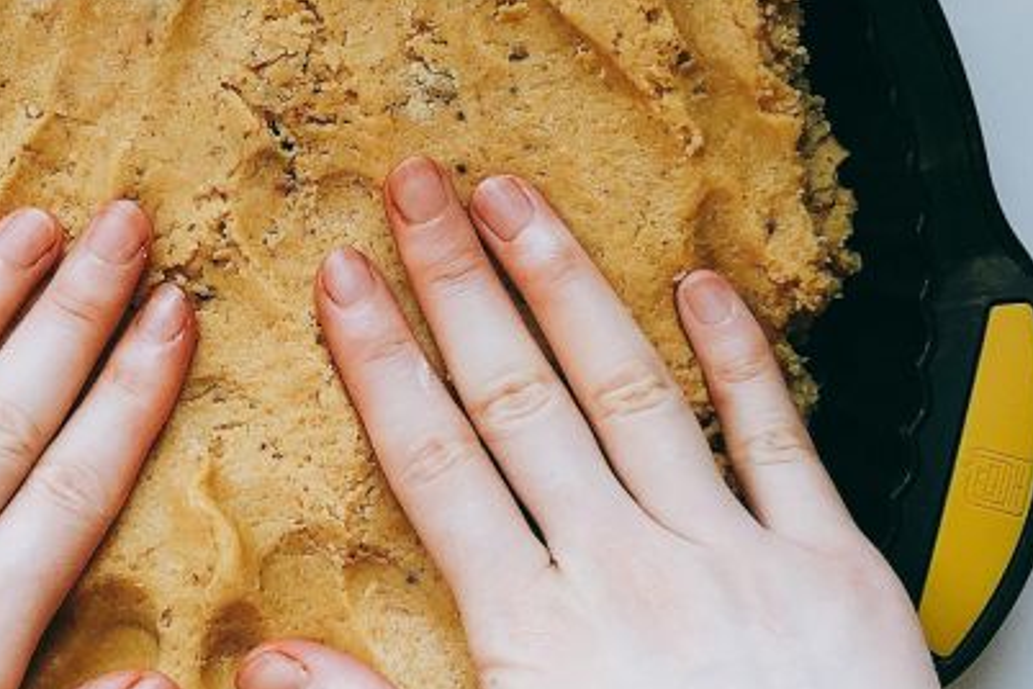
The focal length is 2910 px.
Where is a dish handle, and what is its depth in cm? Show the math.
Location: (990, 456)
Opposite edges: (959, 672), (1016, 266)
Span in the image = √((1016 − 959)² + (672 − 266)²) = 410 px
True span ≈ 8.2 cm
Depth = focal length × true span / span in the image = 2910 × 8.2 / 410 = 58.2 cm
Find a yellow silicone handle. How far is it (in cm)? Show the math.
Location: (988, 479)
Opposite edges: (946, 656), (1026, 302)
Span in the image = √((1026 − 946)² + (656 − 302)²) = 363 px
True span ≈ 7.3 cm
Depth = focal length × true span / span in the image = 2910 × 7.3 / 363 = 58.5 cm
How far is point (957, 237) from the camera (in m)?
0.58
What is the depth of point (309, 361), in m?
0.56
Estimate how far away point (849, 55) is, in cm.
58.3
